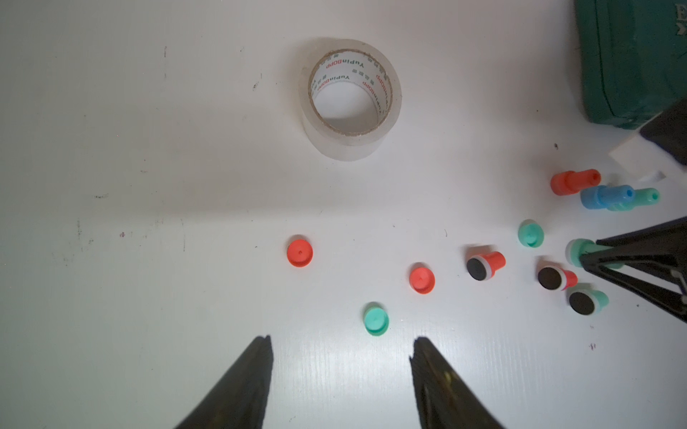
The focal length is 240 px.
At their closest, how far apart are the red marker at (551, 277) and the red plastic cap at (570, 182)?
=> Around 83mm
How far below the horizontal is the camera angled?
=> Around 82°
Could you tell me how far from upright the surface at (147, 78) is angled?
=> Around 90°
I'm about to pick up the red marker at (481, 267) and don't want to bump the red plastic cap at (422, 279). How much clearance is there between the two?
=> Around 37mm
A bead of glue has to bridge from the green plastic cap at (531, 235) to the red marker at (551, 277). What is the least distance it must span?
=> Around 21mm
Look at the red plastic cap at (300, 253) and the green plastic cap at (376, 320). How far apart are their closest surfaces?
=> Around 77mm
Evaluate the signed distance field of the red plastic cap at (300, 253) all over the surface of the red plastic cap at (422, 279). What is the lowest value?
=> Around 108mm
